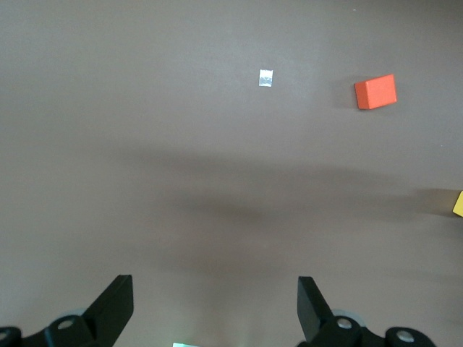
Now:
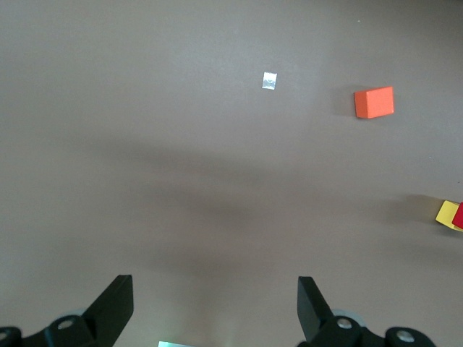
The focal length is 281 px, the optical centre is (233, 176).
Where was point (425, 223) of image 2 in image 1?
[442, 215]
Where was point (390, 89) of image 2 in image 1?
[391, 77]
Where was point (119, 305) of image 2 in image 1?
on the gripper
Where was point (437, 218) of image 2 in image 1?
[454, 210]
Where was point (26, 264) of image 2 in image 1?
[44, 268]
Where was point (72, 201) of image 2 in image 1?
[82, 207]
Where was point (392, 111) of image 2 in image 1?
[395, 100]
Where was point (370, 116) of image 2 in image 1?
[372, 106]
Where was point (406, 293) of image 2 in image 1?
[425, 291]
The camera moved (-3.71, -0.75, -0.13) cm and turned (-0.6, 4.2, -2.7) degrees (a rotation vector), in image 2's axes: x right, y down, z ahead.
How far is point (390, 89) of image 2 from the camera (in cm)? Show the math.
Same point in image 1: (391, 77)
Lens distortion: small
With the camera's turn undone = (391, 77) rotated by (0.6, -4.2, 2.7) degrees = (370, 84)
Shift in x = 370 - 390 = -20 px
Pixels from centre = 370 - 233 = 137 px
Depth = (focal length × move right - pixels from centre × move ahead) / shift = (281 × (-3.71) - 137 × (-0.13)) / (-20) = (-1042.51 - (-17.81)) / (-20) = -1024.7 / (-20) = 51.2 cm
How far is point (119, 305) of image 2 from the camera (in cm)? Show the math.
Same point in image 1: it moves with the camera, so can't triangulate
Depth by eye ≈ 13.4 cm
